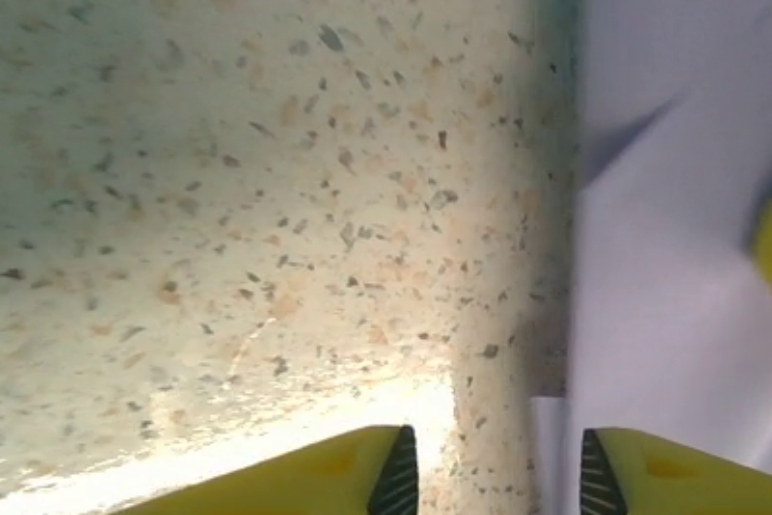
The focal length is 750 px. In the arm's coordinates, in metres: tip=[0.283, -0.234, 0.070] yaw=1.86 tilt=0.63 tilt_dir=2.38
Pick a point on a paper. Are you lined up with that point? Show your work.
Paper: pixel (674, 334)
Spot straight below the gripper: (331, 319)
Gap right in the picture ≈ 0.062 m
Gap up in the picture ≈ -0.006 m
Picture right, in the arm's axes = (cos(yaw), sin(yaw)) = (cos(1.86), sin(1.86)) = (-0.285, 0.958)
Picture up, in the arm's axes = (-sin(yaw), cos(yaw)) = (-0.958, -0.285)
Move = gap right × picture right + gap up × picture up = 0.062 × (-0.285, 0.958) + (-0.006) × (-0.958, -0.285) = (-0.012, 0.061) m
New position = tip + move = (0.283, -0.234) + (-0.012, 0.061) = (0.271, -0.173) m
Length of the move = √((-0.012)² + 0.061²) = 0.062 m
Lined up (within 0.02 m)? 0.062 ≥ 0.02, so no
